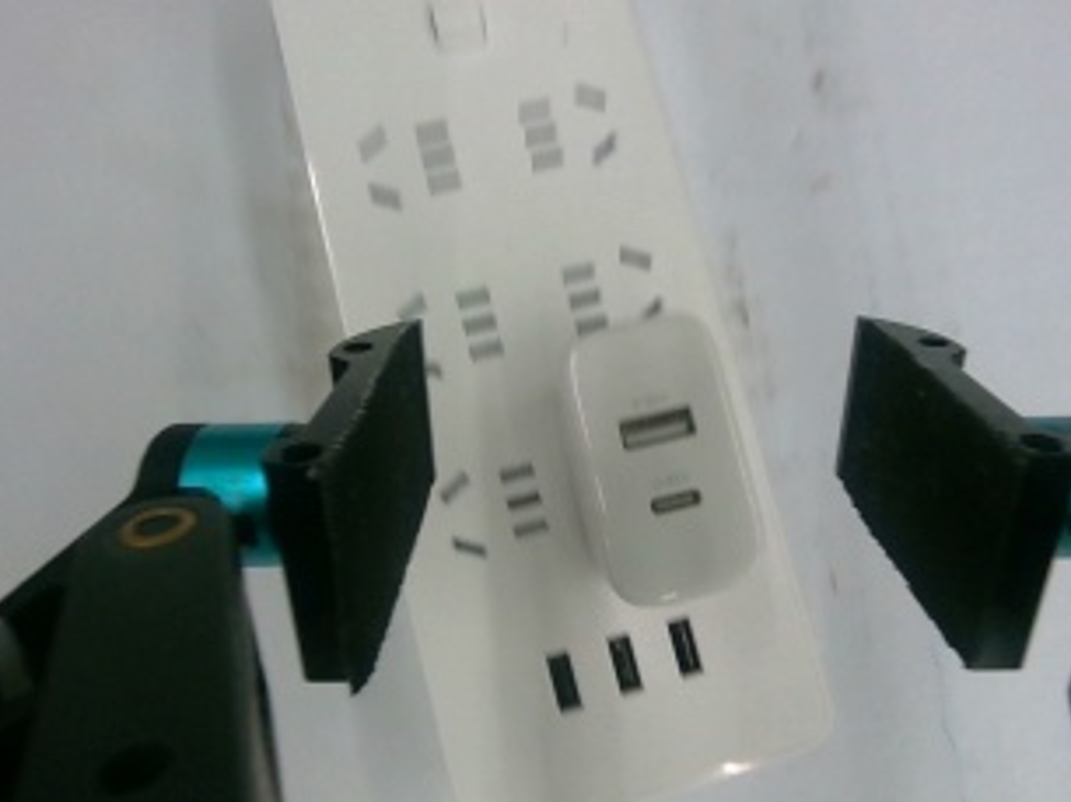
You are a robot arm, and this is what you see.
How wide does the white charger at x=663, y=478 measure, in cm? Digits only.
4.0
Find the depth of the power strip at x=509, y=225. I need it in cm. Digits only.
18.0
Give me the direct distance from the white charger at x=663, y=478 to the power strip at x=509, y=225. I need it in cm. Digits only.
6.9
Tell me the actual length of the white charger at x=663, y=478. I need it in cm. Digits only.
6.3
